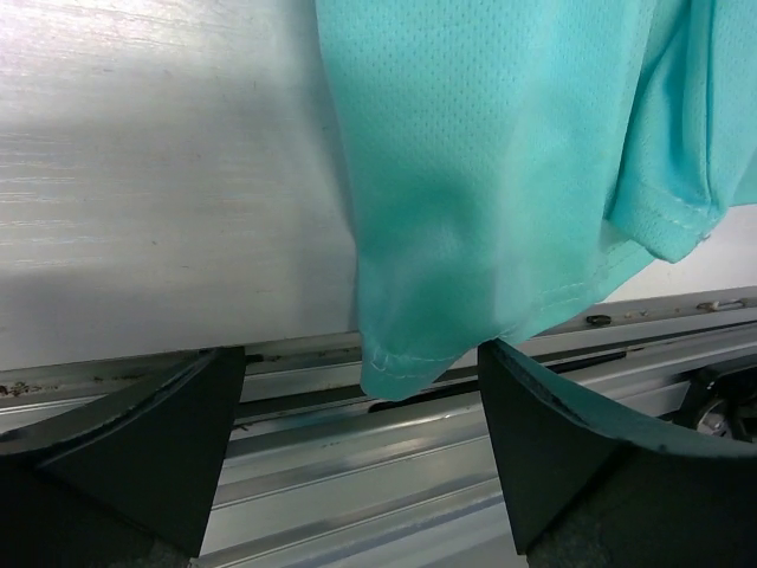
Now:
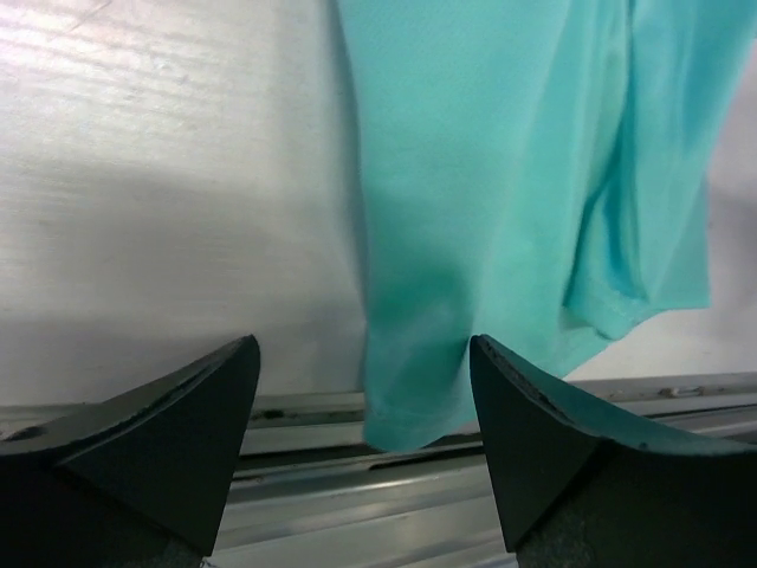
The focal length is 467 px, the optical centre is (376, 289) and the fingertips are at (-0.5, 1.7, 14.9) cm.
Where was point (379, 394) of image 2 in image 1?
[376, 340]
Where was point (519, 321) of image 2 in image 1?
[550, 238]
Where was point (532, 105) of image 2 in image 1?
out of view
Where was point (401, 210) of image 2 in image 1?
[378, 97]
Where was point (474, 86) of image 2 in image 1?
out of view
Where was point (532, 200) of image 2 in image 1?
[571, 75]
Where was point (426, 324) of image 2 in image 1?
[427, 254]
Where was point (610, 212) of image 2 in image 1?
[674, 87]
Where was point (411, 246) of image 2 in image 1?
[398, 150]
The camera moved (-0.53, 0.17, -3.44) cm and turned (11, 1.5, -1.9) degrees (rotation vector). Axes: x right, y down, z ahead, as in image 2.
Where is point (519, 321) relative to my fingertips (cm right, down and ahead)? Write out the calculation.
Match in image 1: (550, 238)
Lens distortion: small
With the camera's turn undone = (550, 238) rotated by (-11, -1.5, 1.9) degrees = (536, 334)
Parallax in x = 536 − 519 = 17 px
Pixels from centre = 536 − 376 = 160 px
Depth = (focal length × move right − pixels from centre × move ahead) ÷ parallax = (467 × (-0.53) − 160 × (-3.44)) ÷ 17 = (-247.51 − (-550.4)) ÷ 17 = 302.89 ÷ 17 = 17.8 cm
Right of the camera = (x − centre x) × depth ÷ focal length = (519 − 376) × 17.8 ÷ 467 = 5.5 cm
Down from the camera = (y − centre y) × depth ÷ focal length = (321 − 289) × 17.8 ÷ 467 = 1.2 cm
From the fingertips = (right, down, depth) − fingertips = (5.5, 1.2, 17.8) − (-0.5, 1.7, 14.9) = (6.0, -0.5, 2.9) cm
Between the fingers? no
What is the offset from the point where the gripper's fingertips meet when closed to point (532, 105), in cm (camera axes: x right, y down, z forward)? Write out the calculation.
Match in image 1: out of view, so can't triangulate
Depth ≈ 14.4 cm
Right of the camera = (x − centre x) × depth ÷ focal length = (532 − 376) × 14.4 ÷ 467 = 4.8 cm
Down from the camera = (y − centre y) × depth ÷ focal length = (105 − 289) × 14.4 ÷ 467 = -5.7 cm
From the fingertips = (right, down, depth) − fingertips = (4.8, -5.7, 14.4) − (-0.5, 1.7, 14.9) = (5.3, -7.4, -0.5) cm
Between the fingers? no
